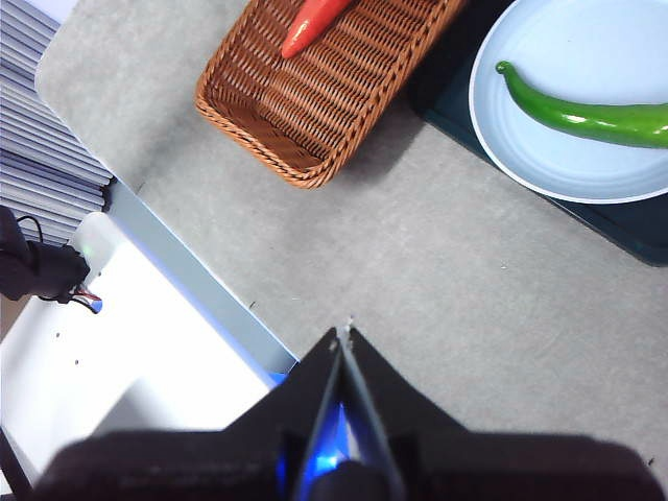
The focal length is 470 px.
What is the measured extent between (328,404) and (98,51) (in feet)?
2.376

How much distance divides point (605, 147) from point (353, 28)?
26.1 centimetres

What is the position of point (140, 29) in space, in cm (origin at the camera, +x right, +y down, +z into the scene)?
(-26.8, -29.2, 62.9)

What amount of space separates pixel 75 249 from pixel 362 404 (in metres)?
0.606

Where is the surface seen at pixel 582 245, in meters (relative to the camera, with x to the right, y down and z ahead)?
(0.183, -0.002, 0.360)

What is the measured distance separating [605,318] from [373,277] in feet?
0.606

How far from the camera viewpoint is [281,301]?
46.1 cm

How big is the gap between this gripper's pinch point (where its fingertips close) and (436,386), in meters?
0.284

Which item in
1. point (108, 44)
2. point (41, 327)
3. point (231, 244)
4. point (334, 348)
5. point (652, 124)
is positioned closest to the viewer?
point (334, 348)

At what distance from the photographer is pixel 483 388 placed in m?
0.369

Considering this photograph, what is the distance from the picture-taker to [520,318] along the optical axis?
1.208ft

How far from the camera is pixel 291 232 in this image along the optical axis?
1.544 ft

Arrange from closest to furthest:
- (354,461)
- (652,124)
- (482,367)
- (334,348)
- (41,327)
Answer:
(354,461) < (334,348) < (652,124) < (482,367) < (41,327)

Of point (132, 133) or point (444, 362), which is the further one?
point (132, 133)

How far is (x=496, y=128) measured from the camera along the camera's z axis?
1.278 ft

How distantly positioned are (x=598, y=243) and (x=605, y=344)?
0.246 ft

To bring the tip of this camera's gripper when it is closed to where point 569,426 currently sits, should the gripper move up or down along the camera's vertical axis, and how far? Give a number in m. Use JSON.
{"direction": "down", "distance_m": 0.098}

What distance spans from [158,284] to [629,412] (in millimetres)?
458

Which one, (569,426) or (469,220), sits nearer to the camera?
(569,426)

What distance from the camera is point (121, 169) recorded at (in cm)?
59.1

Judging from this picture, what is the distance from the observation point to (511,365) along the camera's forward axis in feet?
1.195

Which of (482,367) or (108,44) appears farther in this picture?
(108,44)

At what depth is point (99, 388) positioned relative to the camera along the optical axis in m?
0.524

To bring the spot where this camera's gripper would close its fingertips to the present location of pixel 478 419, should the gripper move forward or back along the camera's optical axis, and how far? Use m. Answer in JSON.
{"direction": "forward", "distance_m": 0.243}

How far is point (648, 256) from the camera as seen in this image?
0.337m

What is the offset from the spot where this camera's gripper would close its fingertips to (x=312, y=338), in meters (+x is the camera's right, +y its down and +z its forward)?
(-0.029, 0.054, 0.316)

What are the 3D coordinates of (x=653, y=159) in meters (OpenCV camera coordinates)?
(0.227, -0.066, 0.344)
